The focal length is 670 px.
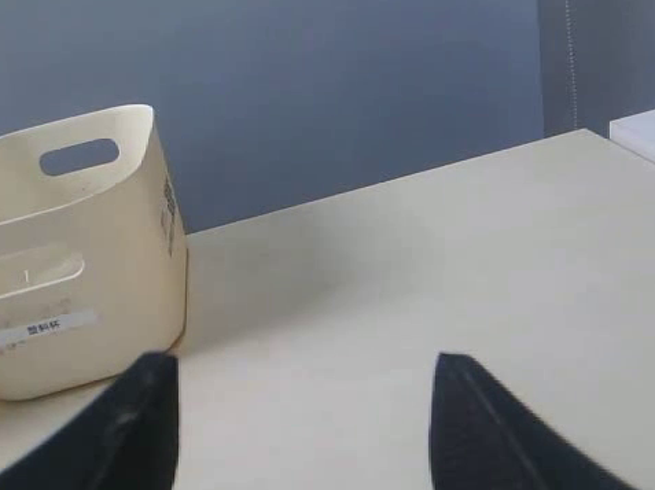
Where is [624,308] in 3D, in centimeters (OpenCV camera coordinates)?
(19.6, 4.1, 45.7)

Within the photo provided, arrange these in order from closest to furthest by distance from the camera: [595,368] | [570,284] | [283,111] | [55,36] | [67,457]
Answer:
[67,457] < [595,368] < [570,284] < [55,36] < [283,111]

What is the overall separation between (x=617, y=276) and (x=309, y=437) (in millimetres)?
247

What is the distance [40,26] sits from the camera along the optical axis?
0.87 m

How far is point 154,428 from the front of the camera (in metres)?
0.10

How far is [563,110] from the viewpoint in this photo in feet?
3.26

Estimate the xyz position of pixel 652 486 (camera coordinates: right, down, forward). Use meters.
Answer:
(0.157, 0.116, 0.338)

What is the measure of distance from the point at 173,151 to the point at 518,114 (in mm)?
518

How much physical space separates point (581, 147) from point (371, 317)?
0.32 meters

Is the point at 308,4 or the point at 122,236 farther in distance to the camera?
the point at 308,4

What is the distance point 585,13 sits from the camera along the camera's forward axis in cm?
89.1

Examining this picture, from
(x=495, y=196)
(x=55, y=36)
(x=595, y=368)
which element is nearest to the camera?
(x=595, y=368)

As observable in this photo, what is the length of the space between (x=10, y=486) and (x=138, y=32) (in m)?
0.90

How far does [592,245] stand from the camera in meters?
0.53

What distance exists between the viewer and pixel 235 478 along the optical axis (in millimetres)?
395

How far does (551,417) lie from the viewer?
0.39 meters

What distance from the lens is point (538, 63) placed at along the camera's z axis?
99.7cm

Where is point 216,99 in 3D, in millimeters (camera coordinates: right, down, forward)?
(-157, -206, 946)

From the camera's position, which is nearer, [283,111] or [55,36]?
[55,36]

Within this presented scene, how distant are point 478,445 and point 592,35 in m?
0.92

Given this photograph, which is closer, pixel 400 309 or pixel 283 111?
pixel 400 309

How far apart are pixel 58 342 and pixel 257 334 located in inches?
5.57

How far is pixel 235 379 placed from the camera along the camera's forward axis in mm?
475
